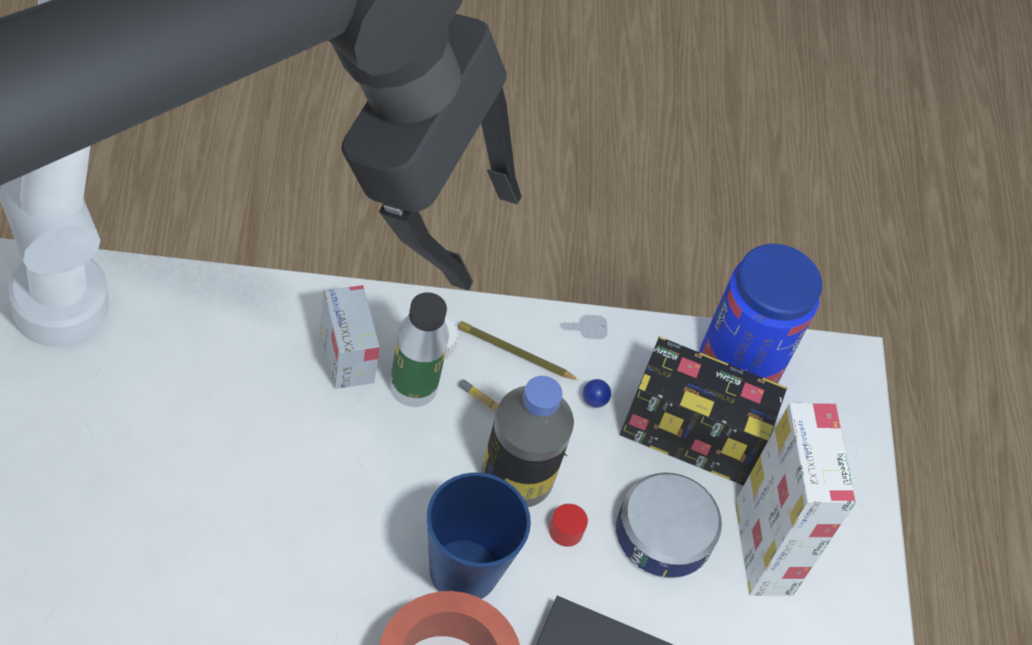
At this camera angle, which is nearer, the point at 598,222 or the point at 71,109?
the point at 71,109

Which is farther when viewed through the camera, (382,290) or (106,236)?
(106,236)

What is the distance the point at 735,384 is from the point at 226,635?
46.8 cm

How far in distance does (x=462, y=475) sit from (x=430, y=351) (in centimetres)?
12.0

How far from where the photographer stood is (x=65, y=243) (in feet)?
4.472

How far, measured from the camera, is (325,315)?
1.479m

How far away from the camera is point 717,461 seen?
4.855ft

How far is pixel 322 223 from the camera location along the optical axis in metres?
2.451

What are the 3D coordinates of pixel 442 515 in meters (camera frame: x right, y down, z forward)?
(-0.059, 0.154, 1.374)

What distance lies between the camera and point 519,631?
4.554ft

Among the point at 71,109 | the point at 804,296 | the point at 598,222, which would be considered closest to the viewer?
the point at 71,109

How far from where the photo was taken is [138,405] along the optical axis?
1.450m

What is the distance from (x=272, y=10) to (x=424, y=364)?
63.2cm

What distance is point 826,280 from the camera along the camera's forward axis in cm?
253.1

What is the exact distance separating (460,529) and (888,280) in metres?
1.307

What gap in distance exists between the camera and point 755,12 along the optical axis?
2816 millimetres

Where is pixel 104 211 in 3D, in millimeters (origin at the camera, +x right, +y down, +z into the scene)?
(-576, -155, 2406)
